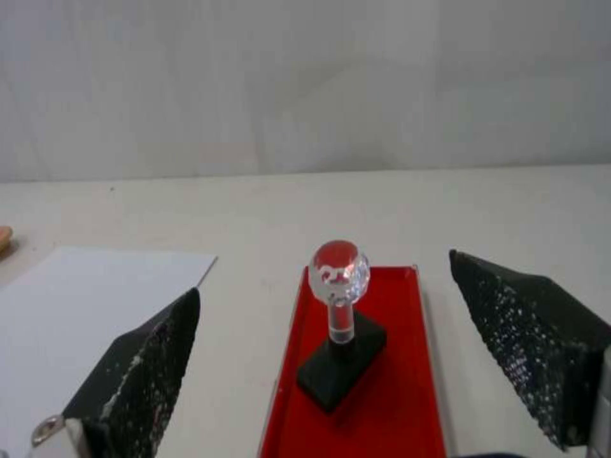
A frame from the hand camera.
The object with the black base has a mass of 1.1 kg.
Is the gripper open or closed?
The gripper is open.

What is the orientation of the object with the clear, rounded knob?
Upright, knob on top

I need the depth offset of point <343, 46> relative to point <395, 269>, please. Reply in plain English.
It's 131 mm farther away.

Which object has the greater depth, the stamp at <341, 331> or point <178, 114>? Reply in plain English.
The more distant is point <178, 114>.

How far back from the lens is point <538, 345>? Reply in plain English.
I'd say 80 mm.

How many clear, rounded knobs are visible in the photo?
There is one clear, rounded knob visible.

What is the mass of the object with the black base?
The object with the black base has a mass of 1.1 kg.

